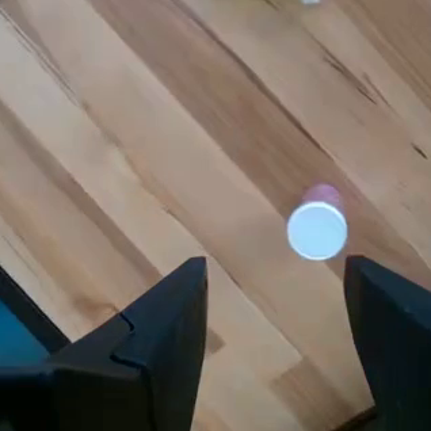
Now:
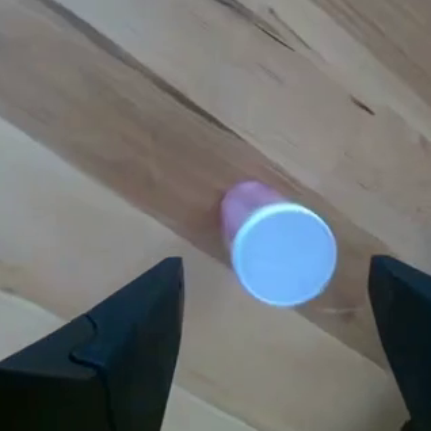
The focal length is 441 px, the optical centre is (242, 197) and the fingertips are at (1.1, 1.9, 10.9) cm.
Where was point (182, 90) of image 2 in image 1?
[297, 118]
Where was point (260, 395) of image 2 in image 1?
[300, 323]
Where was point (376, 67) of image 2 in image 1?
out of view
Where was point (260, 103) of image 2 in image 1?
[346, 136]
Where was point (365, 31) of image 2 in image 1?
out of view
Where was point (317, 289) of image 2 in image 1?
[332, 254]
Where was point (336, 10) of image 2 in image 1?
[414, 82]
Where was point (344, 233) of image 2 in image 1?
[387, 236]
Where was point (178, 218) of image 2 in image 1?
[276, 197]
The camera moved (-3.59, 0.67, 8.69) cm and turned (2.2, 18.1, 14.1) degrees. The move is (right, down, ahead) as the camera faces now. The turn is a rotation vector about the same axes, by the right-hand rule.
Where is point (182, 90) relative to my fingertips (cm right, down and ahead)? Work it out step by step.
Same point in image 1: (297, 118)
Lens distortion: small
Without the rotation = (297, 118) rotated by (-2.2, -18.1, -14.1) degrees = (139, 140)
Disparity in y = 140 - 90 = 50 px
Pixels from centre = 140 - 197 = -57 px
Depth = (focal length · move down - pixels from centre · move ahead) / disparity = (441 · 0.67 - (-57) · 8.69) / 50 = (295.47 - (-495.33)) / 50 = 790.8 / 50 = 15.8 cm
Right of the camera = (x - centre x) · depth / focal length = (182 - 242) · 15.8 / 441 = -2.1 cm
Down from the camera = (y - centre y) · depth / focal length = (90 - 197) · 15.8 / 441 = -3.8 cm
Offset = (right, down, depth) - fingertips = (-2.1, -3.8, 15.8) - (1.1, 1.9, 10.9) = (-3.2, -5.7, 4.9) cm
If I closed now, would that point be between the fingertips? no
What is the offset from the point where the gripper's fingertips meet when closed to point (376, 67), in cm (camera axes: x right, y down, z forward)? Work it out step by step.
Same point in image 1: out of view, so can't triangulate
Depth ≈ 16.9 cm
Right of the camera = (x - centre x) · depth / focal length = (376 - 242) · 16.9 / 441 = 5.1 cm
Down from the camera = (y - centre y) · depth / focal length = (67 - 197) · 16.9 / 441 = -5.0 cm
Offset = (right, down, depth) - fingertips = (5.1, -5.0, 16.9) - (1.1, 1.9, 10.9) = (4.0, -6.9, 6.0) cm
If I closed now, would that point be between the fingertips? no
